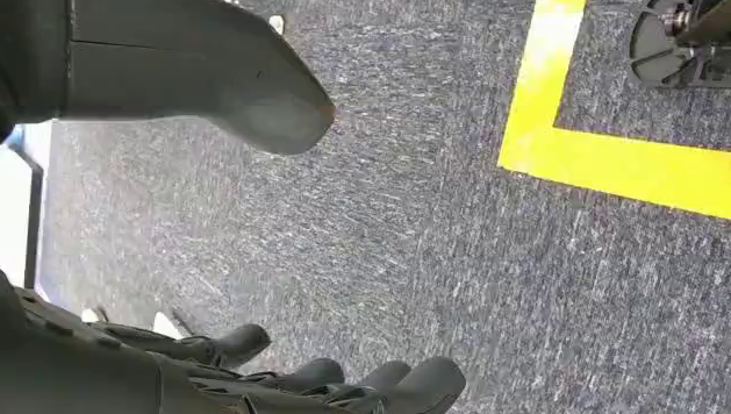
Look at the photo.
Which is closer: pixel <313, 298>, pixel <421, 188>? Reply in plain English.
Pixel <421, 188>, it seems.
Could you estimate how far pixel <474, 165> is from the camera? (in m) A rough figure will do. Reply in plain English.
0.67 metres, roughly.
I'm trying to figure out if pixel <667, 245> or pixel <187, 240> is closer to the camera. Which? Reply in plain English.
Should be pixel <667, 245>.
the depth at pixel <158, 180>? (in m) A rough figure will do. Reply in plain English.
Estimated at 1.30 metres.
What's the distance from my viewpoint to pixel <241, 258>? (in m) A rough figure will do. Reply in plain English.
It's roughly 1.04 metres from the lens.
